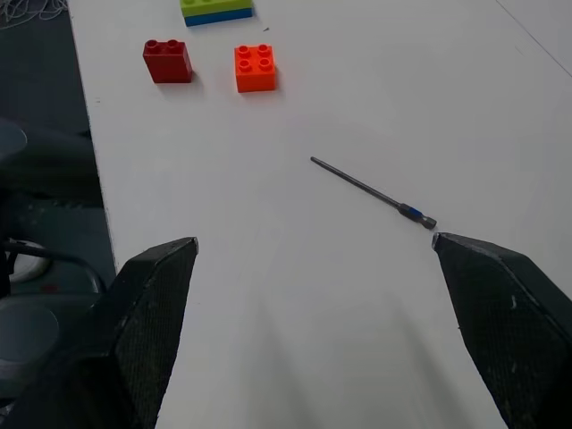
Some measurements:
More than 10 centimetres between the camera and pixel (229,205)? yes
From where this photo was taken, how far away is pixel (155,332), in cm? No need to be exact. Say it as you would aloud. seven centimetres
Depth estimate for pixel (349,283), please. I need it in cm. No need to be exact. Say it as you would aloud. twenty-two centimetres
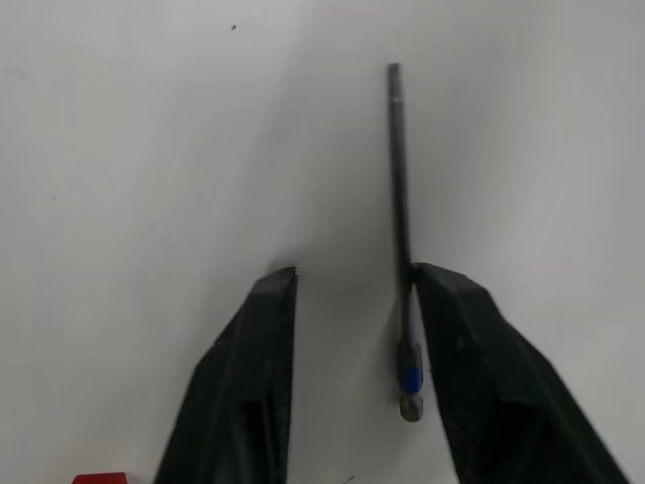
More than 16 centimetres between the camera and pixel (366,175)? no
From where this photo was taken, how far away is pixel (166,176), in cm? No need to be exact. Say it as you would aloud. ten centimetres
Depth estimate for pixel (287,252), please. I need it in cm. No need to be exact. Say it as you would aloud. ten centimetres
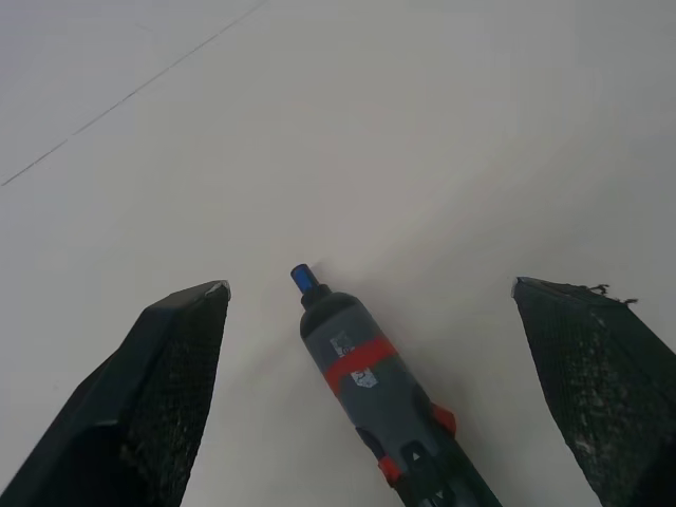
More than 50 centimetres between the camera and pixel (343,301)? no
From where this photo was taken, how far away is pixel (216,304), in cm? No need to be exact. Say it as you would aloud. nine centimetres
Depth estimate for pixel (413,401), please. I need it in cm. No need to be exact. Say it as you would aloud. sixteen centimetres
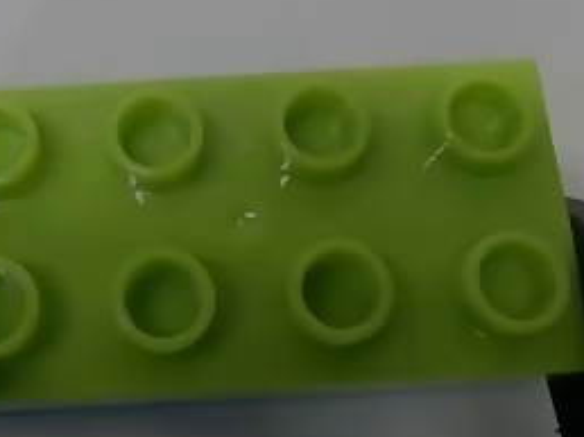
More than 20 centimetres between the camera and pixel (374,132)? no
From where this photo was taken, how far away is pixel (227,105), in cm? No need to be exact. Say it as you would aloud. nine centimetres
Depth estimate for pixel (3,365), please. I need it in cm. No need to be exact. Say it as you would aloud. eight centimetres
